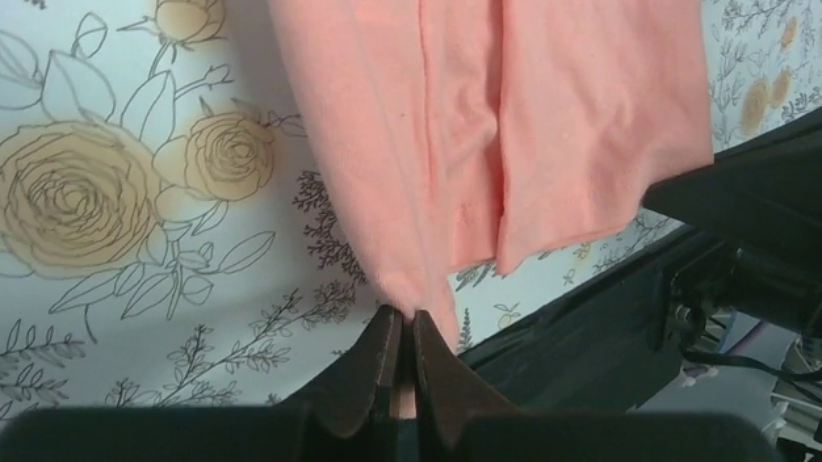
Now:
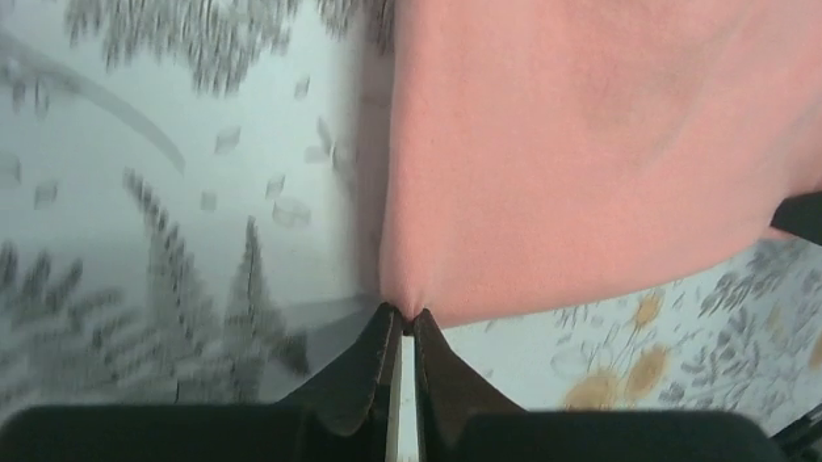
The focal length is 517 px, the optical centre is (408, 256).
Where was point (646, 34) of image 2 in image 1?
out of view
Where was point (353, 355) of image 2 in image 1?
on the gripper
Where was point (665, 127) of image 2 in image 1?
out of view
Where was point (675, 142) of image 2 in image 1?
out of view
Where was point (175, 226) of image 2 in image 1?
moved
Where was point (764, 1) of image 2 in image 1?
out of view
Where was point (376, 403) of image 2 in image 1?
on the gripper
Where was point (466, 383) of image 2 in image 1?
on the gripper
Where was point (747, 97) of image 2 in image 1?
out of view
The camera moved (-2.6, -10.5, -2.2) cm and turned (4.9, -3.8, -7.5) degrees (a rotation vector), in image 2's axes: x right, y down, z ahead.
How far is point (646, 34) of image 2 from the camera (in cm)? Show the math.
Match in image 1: out of view, so can't triangulate
Depth by eye ≈ 15.9 cm
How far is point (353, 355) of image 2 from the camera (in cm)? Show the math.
Match in image 1: it moves with the camera, so can't triangulate
Depth by eye ≈ 10.4 cm
